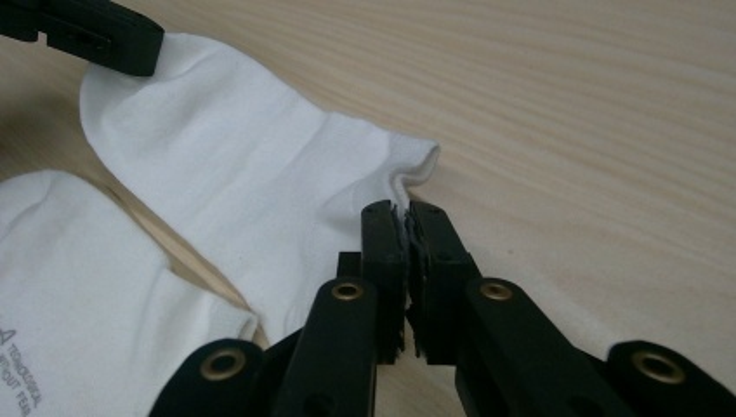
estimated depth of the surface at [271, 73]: 18.6 cm
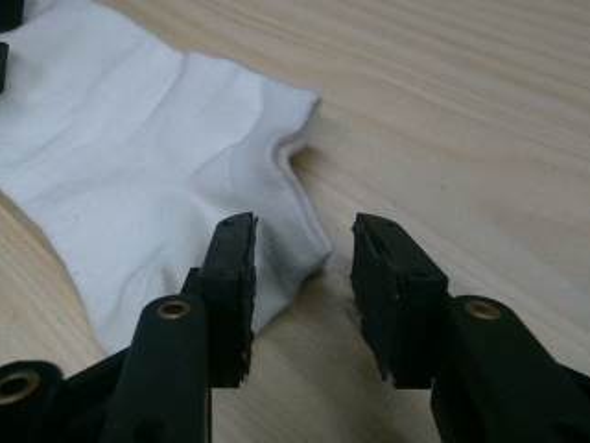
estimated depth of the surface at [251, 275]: 8.0 cm
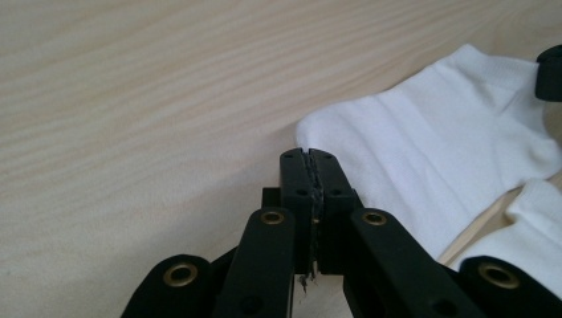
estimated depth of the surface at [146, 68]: 14.8 cm
